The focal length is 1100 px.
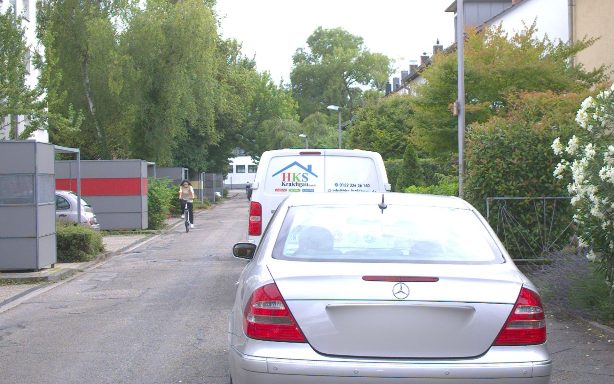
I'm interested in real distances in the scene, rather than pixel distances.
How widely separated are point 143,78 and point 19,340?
122ft

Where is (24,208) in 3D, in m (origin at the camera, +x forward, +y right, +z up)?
(18.94, -4.84, -0.35)

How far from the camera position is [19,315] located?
522 inches

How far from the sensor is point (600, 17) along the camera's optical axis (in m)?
22.9

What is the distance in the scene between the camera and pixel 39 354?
9.88 metres

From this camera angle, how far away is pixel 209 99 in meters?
52.2

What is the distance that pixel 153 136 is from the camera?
167 feet

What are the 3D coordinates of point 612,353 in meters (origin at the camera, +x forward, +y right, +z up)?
(9.00, 2.52, -1.35)

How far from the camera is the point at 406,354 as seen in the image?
5.35m

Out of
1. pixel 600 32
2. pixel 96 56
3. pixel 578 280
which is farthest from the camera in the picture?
pixel 96 56

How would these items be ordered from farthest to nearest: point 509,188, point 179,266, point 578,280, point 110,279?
point 179,266, point 110,279, point 509,188, point 578,280

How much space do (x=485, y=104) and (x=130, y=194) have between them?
17.7 m

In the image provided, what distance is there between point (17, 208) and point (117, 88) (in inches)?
1227

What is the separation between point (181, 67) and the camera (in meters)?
49.2

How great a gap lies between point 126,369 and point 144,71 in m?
39.4

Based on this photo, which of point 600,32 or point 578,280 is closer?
point 578,280

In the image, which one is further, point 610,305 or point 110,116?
point 110,116

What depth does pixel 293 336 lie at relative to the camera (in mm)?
5456

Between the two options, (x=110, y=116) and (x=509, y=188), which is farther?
(x=110, y=116)

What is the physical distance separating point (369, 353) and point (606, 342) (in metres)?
4.77

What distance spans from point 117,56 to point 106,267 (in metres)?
29.5

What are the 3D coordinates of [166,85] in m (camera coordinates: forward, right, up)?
(49.29, -6.25, 4.58)

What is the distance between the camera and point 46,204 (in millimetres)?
18972
